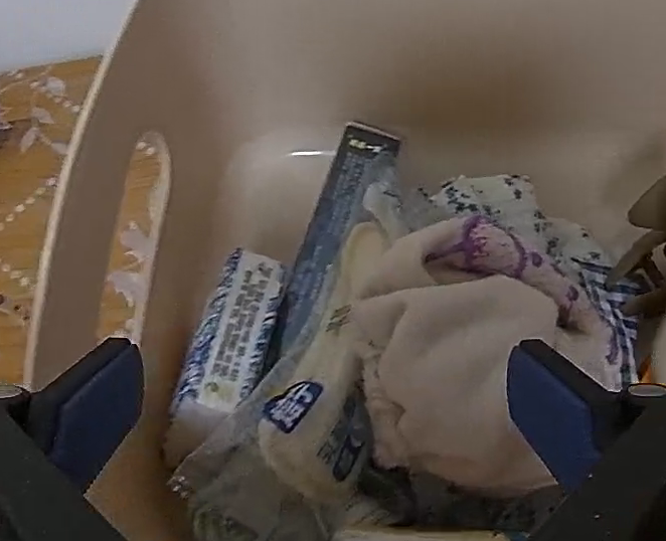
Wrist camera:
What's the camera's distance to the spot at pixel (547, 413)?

That's 12.0 cm.

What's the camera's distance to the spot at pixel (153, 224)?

That's 24.2 cm.

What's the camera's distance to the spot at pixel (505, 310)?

That's 18.9 cm.

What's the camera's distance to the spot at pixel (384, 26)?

That's 25.9 cm.

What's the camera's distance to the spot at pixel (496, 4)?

That's 24.6 cm.

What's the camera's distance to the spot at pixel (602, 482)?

That's 8.1 cm.

